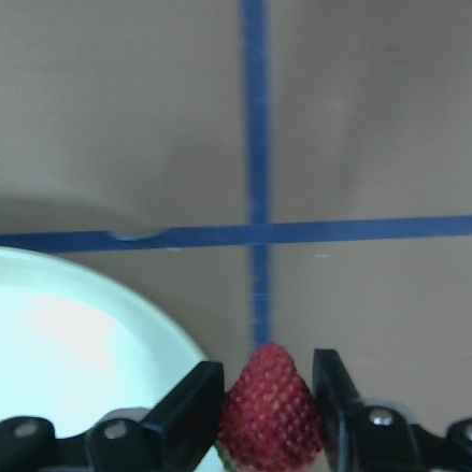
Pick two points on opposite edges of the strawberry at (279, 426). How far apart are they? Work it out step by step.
True span ~ 2.9 cm
Edges: (227, 393), (319, 452)
Span in pixels = sqrt((319 - 227)**2 + (452 - 393)**2) = 109 px
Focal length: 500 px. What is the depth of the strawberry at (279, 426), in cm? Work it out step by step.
Depth = focal length * true span / span in pixels = 500 * 2.9 / 109 = 13.3 cm
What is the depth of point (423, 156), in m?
0.212
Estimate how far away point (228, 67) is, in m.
0.191
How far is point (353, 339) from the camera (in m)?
0.251
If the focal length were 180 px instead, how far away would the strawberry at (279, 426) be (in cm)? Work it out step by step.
Depth = focal length * true span / span in pixels = 180 * 2.9 / 109 = 4.8 cm
